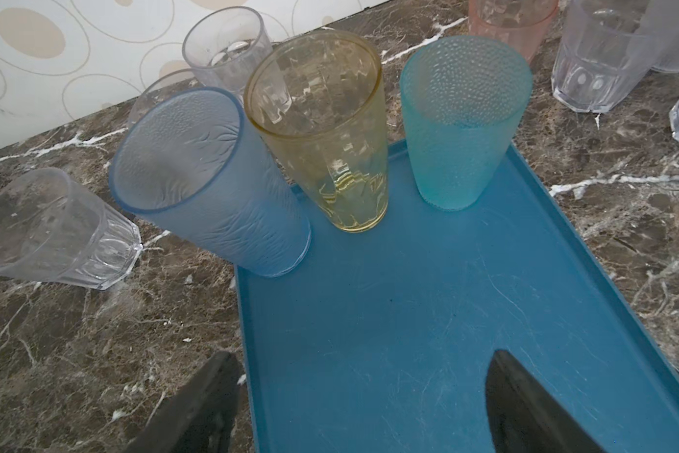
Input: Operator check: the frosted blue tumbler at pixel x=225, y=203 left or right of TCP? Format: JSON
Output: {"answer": "left"}
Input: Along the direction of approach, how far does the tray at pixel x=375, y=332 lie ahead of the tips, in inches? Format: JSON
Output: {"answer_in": 4.6}
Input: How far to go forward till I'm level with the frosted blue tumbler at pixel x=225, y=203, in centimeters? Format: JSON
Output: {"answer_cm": 9.9}
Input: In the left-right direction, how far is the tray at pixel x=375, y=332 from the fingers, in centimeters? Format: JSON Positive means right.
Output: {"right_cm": 1.4}
